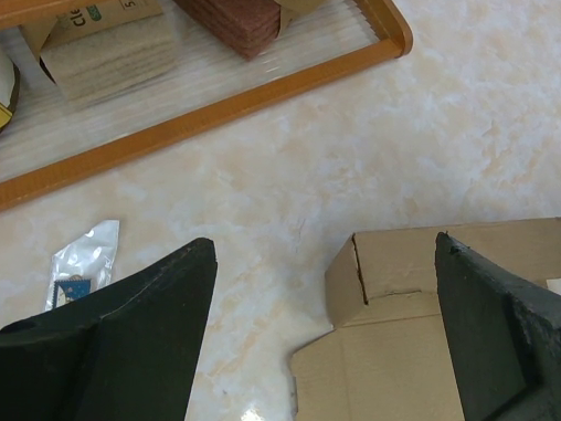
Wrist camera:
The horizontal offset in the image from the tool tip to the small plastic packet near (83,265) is 19.2 centimetres left.
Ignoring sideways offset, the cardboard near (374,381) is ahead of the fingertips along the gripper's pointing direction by 3.1 centimetres.
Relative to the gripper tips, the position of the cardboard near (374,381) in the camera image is lower.
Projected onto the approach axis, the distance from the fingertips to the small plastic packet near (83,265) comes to 9.2 centimetres.
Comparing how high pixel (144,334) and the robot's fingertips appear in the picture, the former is lower.
